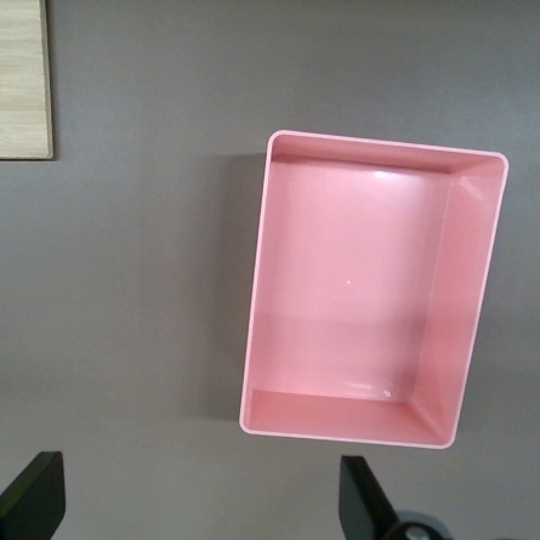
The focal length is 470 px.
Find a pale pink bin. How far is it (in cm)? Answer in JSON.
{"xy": [378, 229], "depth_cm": 57.1}
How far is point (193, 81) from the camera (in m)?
0.541
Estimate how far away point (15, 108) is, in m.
0.535
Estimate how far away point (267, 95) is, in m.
0.544
